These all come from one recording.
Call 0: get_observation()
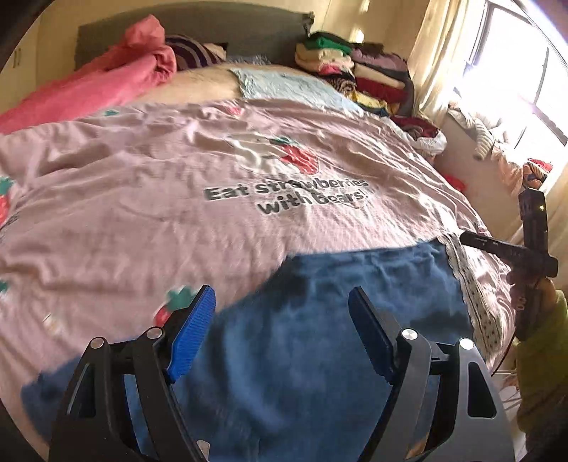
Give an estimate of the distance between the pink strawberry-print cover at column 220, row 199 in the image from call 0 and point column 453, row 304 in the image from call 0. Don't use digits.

thirty-two centimetres

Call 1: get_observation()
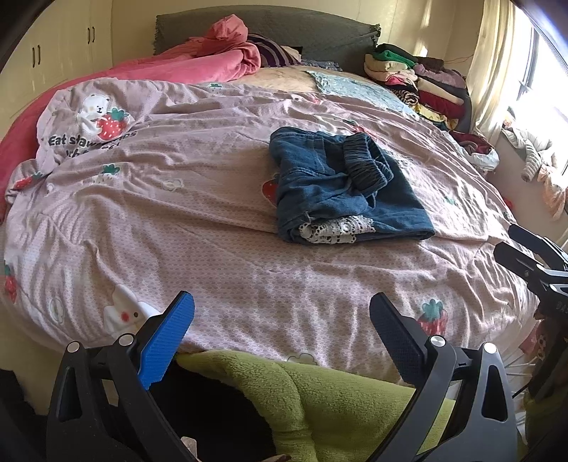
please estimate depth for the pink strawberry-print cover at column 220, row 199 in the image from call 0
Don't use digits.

twenty-four centimetres

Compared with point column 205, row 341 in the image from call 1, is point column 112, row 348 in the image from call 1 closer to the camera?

yes

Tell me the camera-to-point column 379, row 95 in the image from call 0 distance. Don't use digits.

one hundred thirty-eight centimetres

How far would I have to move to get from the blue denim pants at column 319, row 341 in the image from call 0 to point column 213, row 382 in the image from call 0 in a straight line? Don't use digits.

nine centimetres

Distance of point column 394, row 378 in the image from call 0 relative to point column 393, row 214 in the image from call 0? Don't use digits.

thirty-one centimetres

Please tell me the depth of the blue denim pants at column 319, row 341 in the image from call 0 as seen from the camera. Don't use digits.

sixteen centimetres

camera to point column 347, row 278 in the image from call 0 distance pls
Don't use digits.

twenty centimetres

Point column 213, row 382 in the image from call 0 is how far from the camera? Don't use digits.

twelve centimetres

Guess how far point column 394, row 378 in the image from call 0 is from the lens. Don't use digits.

five centimetres

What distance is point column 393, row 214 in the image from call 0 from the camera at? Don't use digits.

thirty-one centimetres

